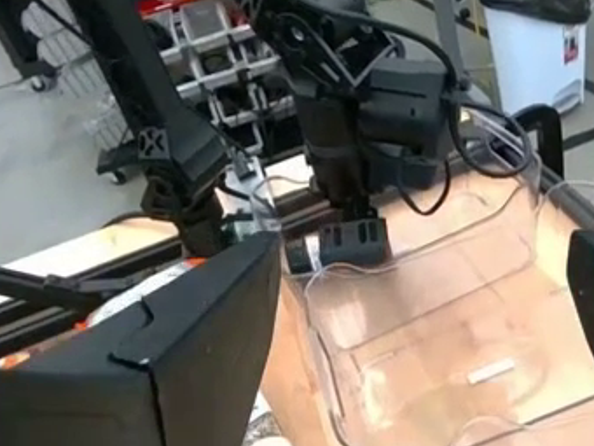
- To get the tool pointing straight at the containers @ (444, 336), which way do I go and by how much? Reply in plain English.
- Needs 5.6 centimetres right and 26.8 centimetres down to point at the containers @ (444, 336).
- Forward distance along the approach axis, fingertips to the containers @ (444, 336)? Tell me briefly.
- 31.4 centimetres.
